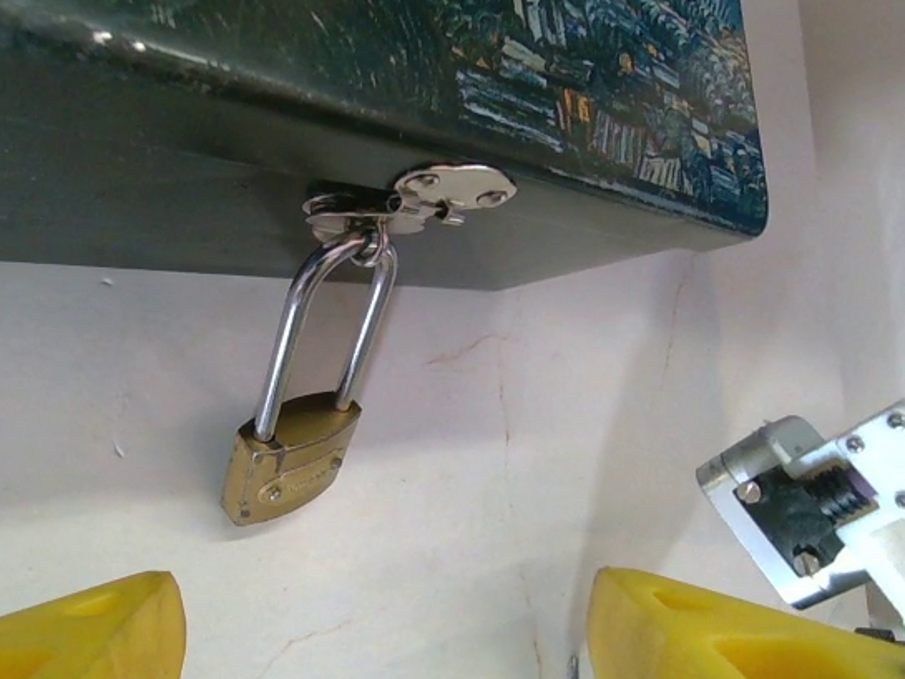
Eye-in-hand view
Operator: Laying a cloth over one half of the frame, left or right, which half leaves the brass padlock uncovered?
Robot: right
Operator: If this picture were rotated 90 degrees clockwise, which of the thin silver shackle or the brass padlock would be further left?
Robot: the brass padlock
Operator: Scanning upward from the bottom edge of the image, which of the brass padlock or the thin silver shackle do you hit first?
Robot: the brass padlock
